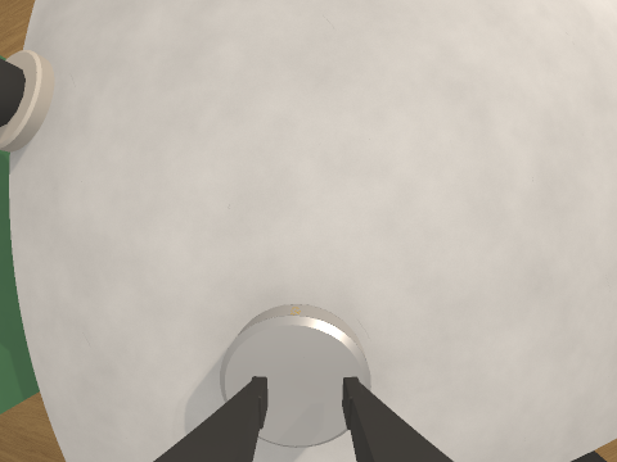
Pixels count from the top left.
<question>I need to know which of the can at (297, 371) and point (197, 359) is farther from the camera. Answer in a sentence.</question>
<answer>Out of the can at (297, 371) and point (197, 359), the one further from the camera is point (197, 359).</answer>
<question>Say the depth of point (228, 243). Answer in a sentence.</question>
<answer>The range from the camera to point (228, 243) is 20.8 centimetres.</answer>
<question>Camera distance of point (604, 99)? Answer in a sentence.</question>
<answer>Point (604, 99) appears at a camera distance of 19.5 centimetres.</answer>
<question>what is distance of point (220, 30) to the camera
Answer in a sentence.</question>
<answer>The estimated depth of point (220, 30) from the camera is 20.6 centimetres.</answer>
